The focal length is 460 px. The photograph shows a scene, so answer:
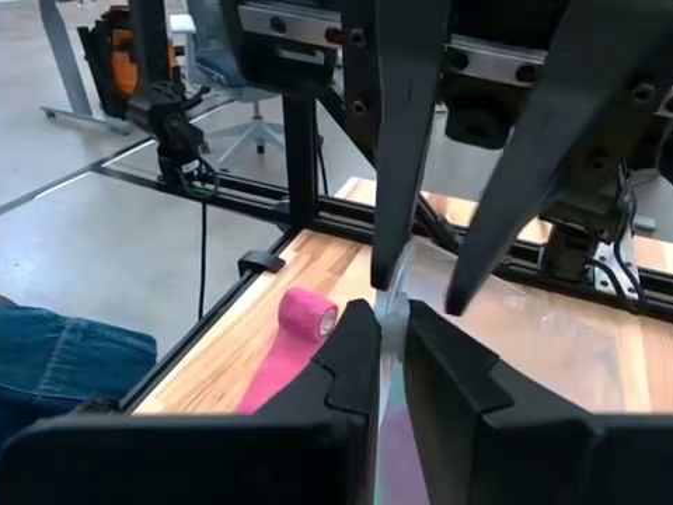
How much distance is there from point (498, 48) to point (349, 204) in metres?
0.590

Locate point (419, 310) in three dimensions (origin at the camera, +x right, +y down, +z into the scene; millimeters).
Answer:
(18, 12, 97)

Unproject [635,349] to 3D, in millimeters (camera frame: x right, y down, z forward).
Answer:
(335, 109, 497)

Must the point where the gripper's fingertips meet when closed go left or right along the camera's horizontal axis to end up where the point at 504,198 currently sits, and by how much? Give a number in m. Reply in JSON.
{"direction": "right", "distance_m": 0.024}

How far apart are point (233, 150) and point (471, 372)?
2741 millimetres

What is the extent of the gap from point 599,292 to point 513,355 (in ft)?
0.527

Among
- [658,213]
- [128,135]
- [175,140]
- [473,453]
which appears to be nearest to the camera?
[473,453]

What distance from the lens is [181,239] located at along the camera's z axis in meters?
1.948

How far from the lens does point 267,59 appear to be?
17.6 cm

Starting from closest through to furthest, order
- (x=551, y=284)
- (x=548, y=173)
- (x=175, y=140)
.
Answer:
(x=548, y=173) < (x=551, y=284) < (x=175, y=140)

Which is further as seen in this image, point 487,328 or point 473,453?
point 487,328

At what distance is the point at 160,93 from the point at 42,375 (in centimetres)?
43.0

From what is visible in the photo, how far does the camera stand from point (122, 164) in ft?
8.239

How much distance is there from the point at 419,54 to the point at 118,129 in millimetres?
3199

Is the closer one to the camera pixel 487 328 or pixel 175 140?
pixel 487 328

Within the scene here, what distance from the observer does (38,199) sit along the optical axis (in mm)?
2213

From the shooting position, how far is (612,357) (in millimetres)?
488

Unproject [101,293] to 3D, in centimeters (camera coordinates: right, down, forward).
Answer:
(-85.6, 15.1, 166.0)

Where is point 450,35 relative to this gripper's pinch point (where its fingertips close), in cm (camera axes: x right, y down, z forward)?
(2.2, -8.2, 2.4)

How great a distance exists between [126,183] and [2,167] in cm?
74.7

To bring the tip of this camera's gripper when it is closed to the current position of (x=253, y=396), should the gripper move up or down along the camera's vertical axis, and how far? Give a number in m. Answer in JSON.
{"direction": "down", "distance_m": 0.123}

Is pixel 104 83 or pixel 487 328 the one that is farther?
pixel 104 83

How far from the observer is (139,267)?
1783 millimetres

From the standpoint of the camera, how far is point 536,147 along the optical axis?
0.101m

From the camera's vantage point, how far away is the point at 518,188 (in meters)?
0.098

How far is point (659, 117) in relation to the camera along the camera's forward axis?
13.8cm

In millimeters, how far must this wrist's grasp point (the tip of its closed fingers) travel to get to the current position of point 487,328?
455
